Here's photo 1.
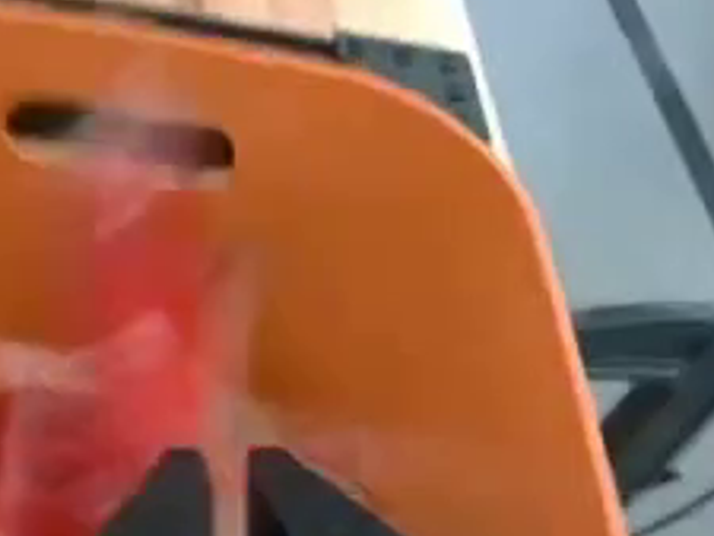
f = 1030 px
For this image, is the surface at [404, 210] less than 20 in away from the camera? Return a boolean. True
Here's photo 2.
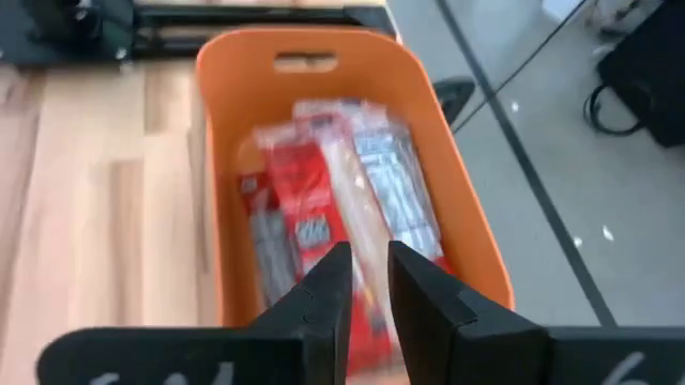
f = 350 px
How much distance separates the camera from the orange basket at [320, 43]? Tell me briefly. It's roughly 12.3 in from the lens.
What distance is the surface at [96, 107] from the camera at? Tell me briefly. Somewhere near 14.4 in.
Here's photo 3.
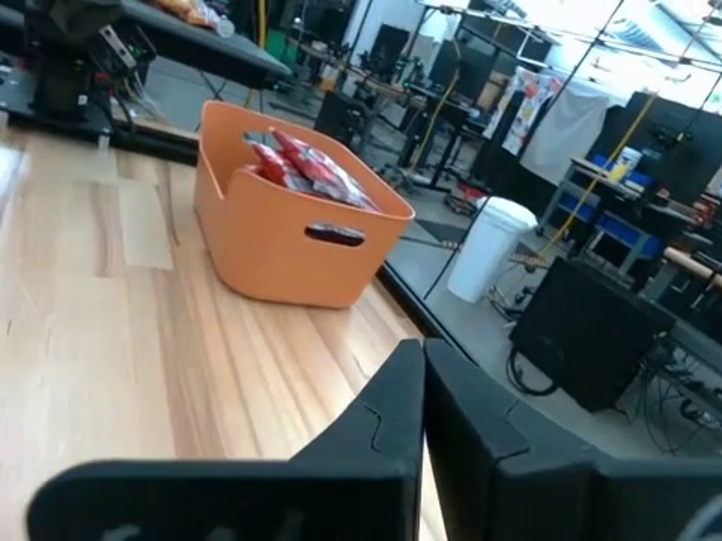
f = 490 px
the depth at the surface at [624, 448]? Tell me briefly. Looks like 86.0 in.
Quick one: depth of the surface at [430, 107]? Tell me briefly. Depth: 183.5 in.
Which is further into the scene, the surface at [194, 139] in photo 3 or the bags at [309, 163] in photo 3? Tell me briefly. Farther: the surface at [194, 139] in photo 3
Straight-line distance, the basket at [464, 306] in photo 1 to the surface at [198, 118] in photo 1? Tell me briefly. About 3.3 in apart.
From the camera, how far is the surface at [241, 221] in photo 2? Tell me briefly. 12.8 in, roughly.
